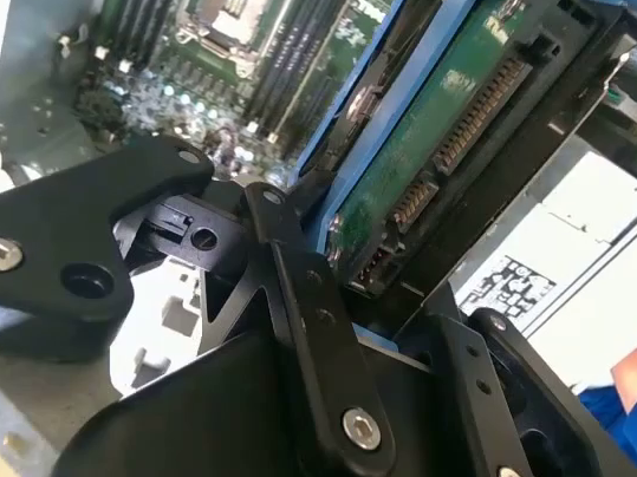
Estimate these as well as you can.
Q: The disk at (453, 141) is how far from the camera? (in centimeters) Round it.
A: 10 centimeters.
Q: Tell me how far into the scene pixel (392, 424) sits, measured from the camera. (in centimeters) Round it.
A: 8 centimeters.
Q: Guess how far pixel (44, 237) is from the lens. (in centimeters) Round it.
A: 7 centimeters.
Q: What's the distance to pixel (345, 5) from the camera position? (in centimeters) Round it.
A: 37 centimeters.
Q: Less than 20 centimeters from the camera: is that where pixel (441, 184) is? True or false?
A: True.
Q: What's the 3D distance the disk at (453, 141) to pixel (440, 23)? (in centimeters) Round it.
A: 4 centimeters.
